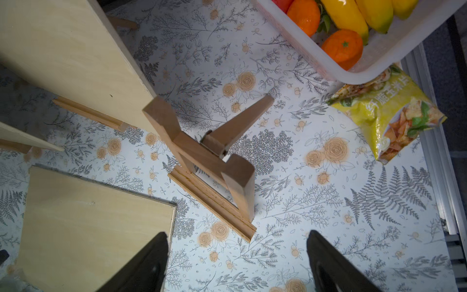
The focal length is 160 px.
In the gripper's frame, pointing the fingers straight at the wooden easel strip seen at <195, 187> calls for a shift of 78 millimeters left and 113 millimeters down.
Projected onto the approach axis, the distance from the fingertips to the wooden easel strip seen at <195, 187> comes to 182 millimeters.
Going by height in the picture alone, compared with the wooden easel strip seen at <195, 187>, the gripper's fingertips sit lower.
